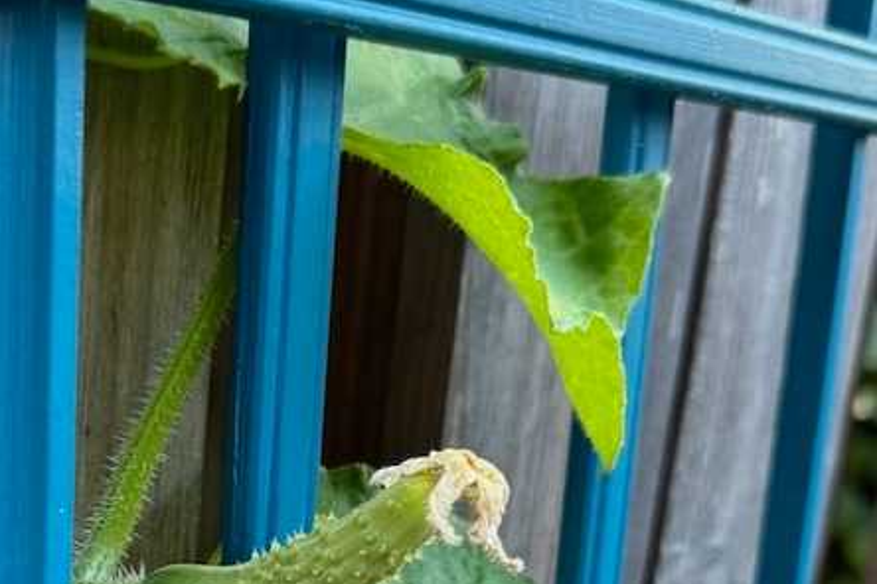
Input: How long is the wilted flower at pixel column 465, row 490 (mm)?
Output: approx. 29 millimetres
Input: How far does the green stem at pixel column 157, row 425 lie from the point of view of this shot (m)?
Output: approx. 0.478 metres
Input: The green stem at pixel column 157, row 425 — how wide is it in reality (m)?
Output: approx. 0.007 metres
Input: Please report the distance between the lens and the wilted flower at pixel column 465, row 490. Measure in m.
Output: approx. 0.429 metres
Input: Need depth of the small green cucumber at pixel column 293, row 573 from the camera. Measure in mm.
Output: approx. 442 millimetres
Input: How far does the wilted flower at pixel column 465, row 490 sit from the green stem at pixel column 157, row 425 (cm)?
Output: approx. 7.9 centimetres
